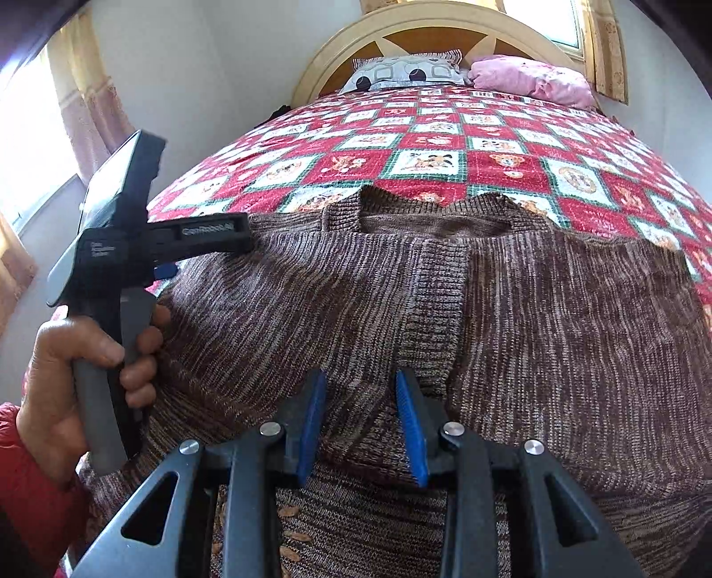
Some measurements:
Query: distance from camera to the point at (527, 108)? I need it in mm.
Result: About 506 mm
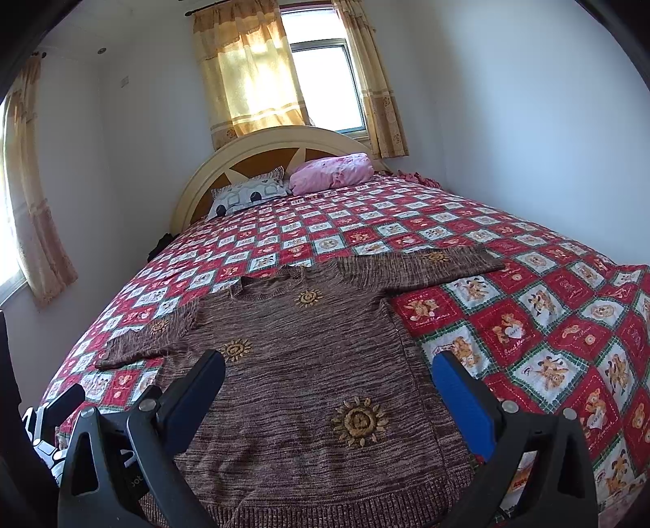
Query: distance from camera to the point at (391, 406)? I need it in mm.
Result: About 237 mm
